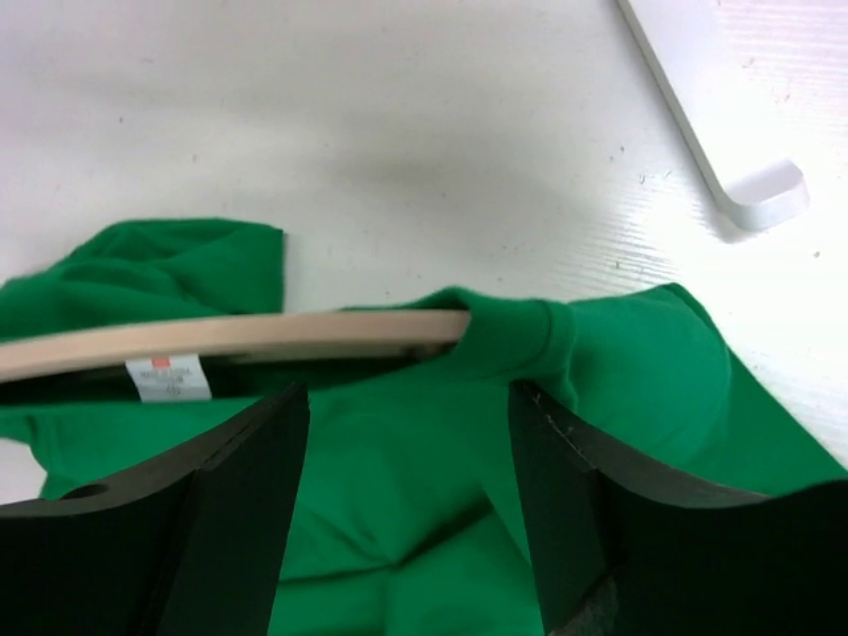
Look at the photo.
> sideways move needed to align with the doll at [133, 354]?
I can't see the doll here.
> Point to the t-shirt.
[623, 384]
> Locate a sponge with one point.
I can't see the sponge here.
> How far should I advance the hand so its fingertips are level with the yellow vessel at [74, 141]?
There isn't a yellow vessel in this view.
